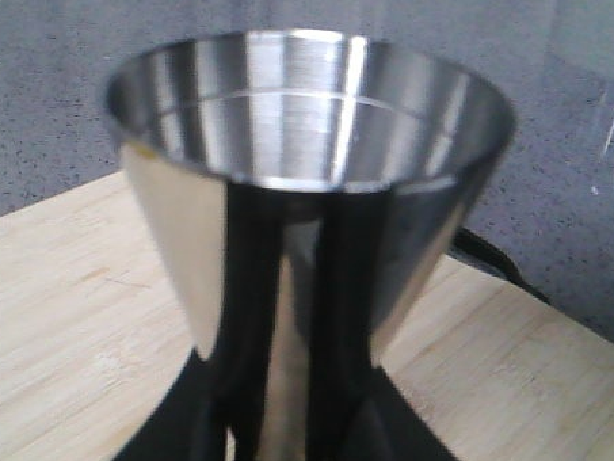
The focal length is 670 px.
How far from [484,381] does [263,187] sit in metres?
0.21

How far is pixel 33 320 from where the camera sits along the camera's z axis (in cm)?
25.6

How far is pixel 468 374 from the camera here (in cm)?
25.0

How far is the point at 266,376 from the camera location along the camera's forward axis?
80 mm

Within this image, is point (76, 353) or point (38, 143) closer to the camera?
point (76, 353)

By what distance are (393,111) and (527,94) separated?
40.7 centimetres

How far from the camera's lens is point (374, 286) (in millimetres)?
70

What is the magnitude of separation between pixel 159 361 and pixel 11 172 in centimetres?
17.7

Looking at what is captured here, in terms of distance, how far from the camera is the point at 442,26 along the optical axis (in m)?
0.58

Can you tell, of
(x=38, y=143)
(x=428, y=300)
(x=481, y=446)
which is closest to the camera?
(x=481, y=446)

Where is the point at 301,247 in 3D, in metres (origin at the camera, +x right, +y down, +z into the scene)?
(-0.001, 0.002, 0.063)

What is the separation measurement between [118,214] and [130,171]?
24.7cm

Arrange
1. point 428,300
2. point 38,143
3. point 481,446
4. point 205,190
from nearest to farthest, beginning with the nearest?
point 205,190, point 481,446, point 428,300, point 38,143

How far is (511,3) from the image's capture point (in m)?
0.63

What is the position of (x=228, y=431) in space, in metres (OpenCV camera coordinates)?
(-0.010, 0.026, 0.087)

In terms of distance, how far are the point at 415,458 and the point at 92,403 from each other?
176 millimetres

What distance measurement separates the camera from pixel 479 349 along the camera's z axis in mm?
261

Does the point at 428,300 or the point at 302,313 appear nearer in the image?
the point at 302,313

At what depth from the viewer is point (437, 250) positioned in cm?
7.3

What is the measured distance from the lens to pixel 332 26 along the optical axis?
0.56 metres

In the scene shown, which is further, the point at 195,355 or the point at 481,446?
the point at 481,446

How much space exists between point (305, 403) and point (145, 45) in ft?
1.55

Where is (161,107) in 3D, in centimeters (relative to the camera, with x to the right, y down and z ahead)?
(-2.1, -1.8, 9.4)
